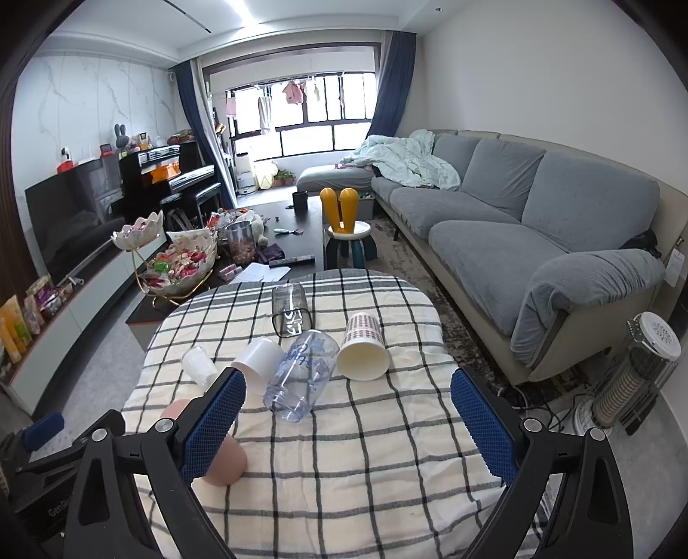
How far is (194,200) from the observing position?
7.313 ft

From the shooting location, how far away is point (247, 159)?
13.050 ft

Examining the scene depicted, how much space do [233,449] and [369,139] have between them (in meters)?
3.150

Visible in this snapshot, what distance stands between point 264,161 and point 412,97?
2.767 m

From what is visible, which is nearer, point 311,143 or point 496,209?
point 496,209

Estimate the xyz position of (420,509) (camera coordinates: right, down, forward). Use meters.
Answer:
(0.080, 0.235, 0.212)

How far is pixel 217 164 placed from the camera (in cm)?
278.0

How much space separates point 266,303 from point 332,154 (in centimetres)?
447.0

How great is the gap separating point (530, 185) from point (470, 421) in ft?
5.209

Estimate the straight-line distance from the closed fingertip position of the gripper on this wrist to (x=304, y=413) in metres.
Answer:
0.214

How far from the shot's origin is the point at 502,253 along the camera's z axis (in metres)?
0.833

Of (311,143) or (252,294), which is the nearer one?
(252,294)

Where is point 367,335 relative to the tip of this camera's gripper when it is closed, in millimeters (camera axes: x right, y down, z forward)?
(27, 19, 233)

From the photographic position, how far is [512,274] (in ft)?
2.334

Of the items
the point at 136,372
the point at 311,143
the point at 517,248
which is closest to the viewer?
the point at 517,248

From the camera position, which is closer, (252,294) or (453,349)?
(252,294)

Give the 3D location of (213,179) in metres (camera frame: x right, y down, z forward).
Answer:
(-1.682, -1.462, 2.800)

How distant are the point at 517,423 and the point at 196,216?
2925 millimetres

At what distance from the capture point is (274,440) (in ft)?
0.972

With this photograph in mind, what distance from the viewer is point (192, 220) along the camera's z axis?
234.2cm

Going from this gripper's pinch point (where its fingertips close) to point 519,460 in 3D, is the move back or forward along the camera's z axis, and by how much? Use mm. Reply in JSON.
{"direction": "back", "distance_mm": 76}

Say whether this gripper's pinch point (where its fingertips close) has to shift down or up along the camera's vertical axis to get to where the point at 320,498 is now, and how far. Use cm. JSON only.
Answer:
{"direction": "down", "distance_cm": 19.1}

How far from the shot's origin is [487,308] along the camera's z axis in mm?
757

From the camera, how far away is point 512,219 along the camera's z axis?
126.5cm

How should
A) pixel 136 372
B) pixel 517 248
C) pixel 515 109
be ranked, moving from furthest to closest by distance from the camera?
pixel 515 109, pixel 136 372, pixel 517 248

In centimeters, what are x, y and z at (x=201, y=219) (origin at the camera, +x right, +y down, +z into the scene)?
(-151.4, -79.0, 238.7)

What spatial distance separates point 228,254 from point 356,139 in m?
4.159
